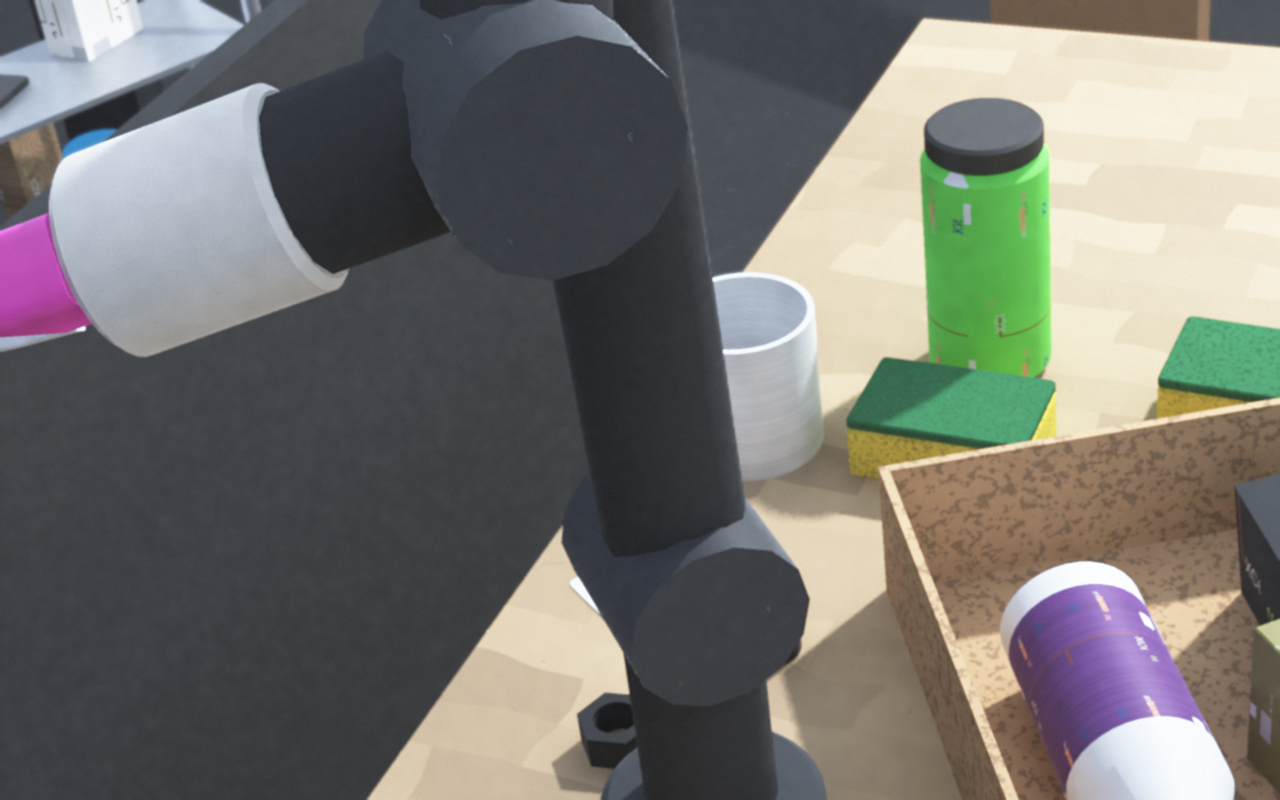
Which lies at a shorter distance from the camera: the spot at pixel 673,476 or the jar at 987,236? Answer in JSON. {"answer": "spot at pixel 673,476"}
Of the sponge at 943,413 and the spot at pixel 1247,43, which lies nearer to the camera? Answer in JSON. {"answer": "sponge at 943,413"}
The nut at 603,722 is how far from the camera? Report lengths in cm. Answer in JSON. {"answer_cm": 105.0}
